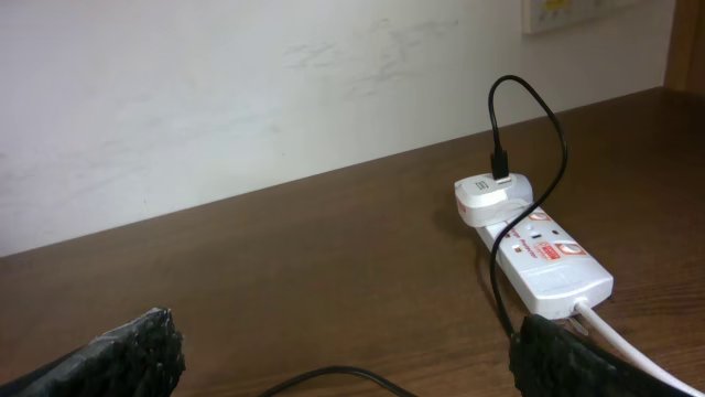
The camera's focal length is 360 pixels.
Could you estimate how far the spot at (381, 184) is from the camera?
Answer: 21.3 in.
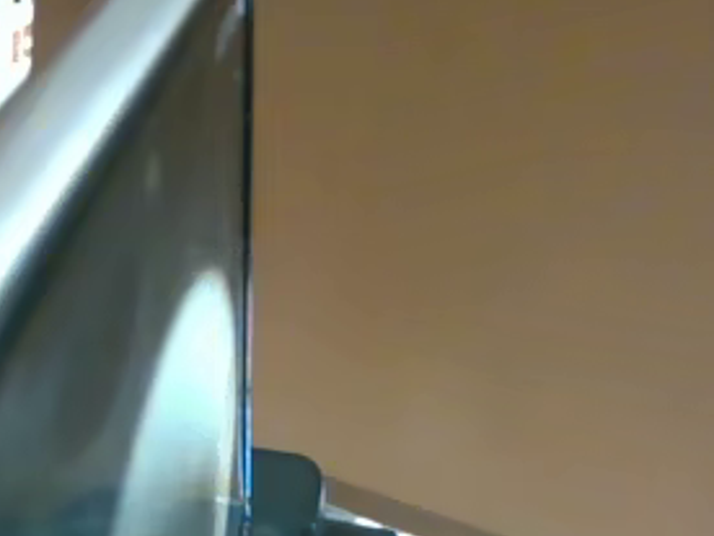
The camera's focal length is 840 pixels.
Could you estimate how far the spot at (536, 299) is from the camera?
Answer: 32.2 in.
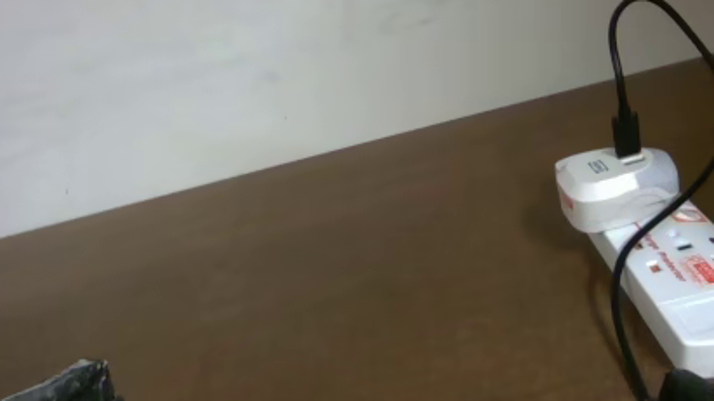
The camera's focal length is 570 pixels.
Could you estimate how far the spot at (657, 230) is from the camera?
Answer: 13.1 in.
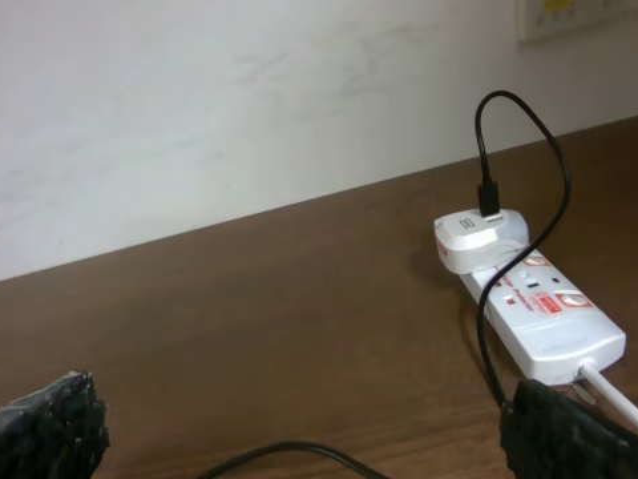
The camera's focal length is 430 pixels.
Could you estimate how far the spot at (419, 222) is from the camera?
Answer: 19.7 in.
